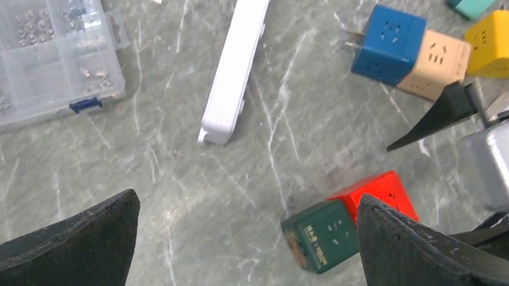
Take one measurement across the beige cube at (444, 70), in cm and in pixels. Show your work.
Actual size ≈ 5.4 cm
Opposite edges: (417, 57), (462, 79)
Apparent size = √((462 − 417)² + (79 − 57)²) = 50 px
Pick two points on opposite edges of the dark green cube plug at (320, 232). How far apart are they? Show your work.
Actual size ≈ 6.0 cm
Opposite edges: (308, 208), (336, 265)
Apparent size = √((336 − 308)² + (265 − 208)²) = 64 px
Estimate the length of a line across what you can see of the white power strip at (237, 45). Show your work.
Actual size ≈ 3.0 cm
Opposite edges: (224, 42), (255, 51)
Apparent size = √((255 − 224)² + (51 − 42)²) = 32 px
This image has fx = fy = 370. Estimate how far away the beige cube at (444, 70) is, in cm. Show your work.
Depth = focal length × actual size ÷ apparent size = 370 × 5.4 ÷ 50 = 40.0 cm
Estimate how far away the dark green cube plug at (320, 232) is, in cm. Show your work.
Depth = focal length × actual size ÷ apparent size = 370 × 6.0 ÷ 64 = 34.7 cm
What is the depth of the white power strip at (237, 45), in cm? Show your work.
Depth = focal length × actual size ÷ apparent size = 370 × 3.0 ÷ 32 = 34.7 cm
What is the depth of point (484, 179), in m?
0.179
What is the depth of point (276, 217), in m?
0.409
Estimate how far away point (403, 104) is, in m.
0.450
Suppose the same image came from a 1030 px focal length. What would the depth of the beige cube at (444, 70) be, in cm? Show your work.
Depth = focal length × actual size ÷ apparent size = 1030 × 5.4 ÷ 50 = 111.2 cm
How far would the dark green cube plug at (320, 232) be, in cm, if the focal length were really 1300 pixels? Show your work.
Depth = focal length × actual size ÷ apparent size = 1300 × 6.0 ÷ 64 = 121.9 cm
